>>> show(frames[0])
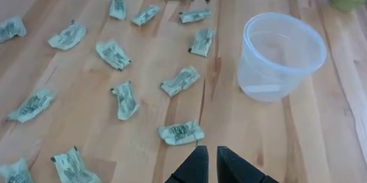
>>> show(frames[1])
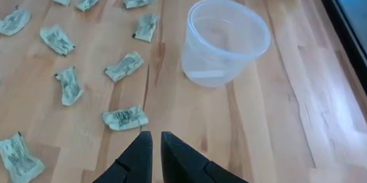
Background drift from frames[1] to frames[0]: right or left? right
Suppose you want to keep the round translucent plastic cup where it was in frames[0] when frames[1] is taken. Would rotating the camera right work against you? yes
